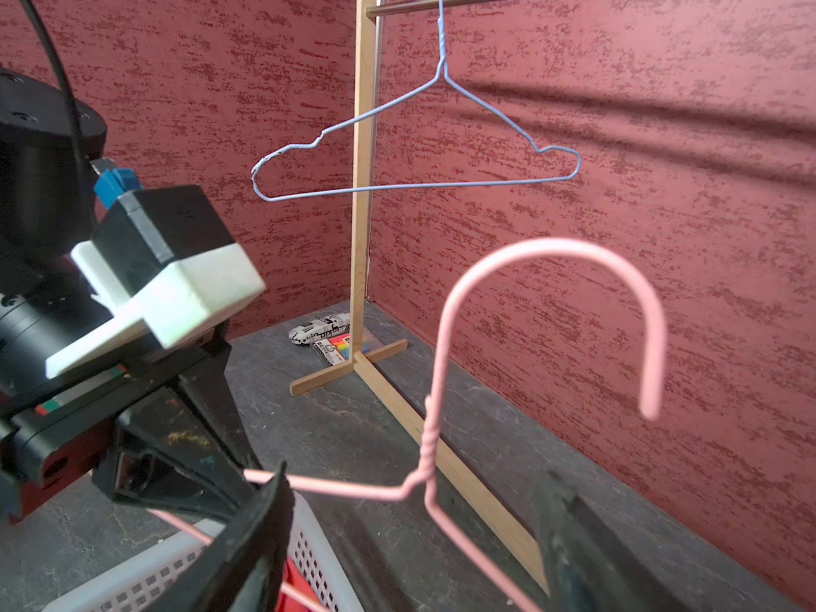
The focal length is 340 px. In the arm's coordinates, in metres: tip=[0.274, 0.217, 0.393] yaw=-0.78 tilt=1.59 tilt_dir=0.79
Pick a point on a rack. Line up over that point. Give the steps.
Rack: pixel (505, 526)
Spot straight below the gripper: below the image
Gap right in the image ~ 0.160 m
Gap up in the image ~ 0.228 m
Image right, in the arm's axes = (cos(yaw), sin(yaw)) = (cos(-0.78), sin(-0.78)) = (0.711, -0.703)
Image up, in the arm's axes = (-sin(yaw), cos(yaw)) = (0.703, 0.711)
Move = gap right * image right + gap up * image up = 0.160 * (0.711, -0.703) + 0.228 * (0.703, 0.711) = (0.274, 0.050) m
Target = tip + move = (0.274, 0.217) + (0.274, 0.050) = (0.548, 0.267) m
Length of the move = sqrt(0.274**2 + 0.050**2) = 0.279 m
Lined up already (within 0.02 m)? 0.279 >= 0.02, so no
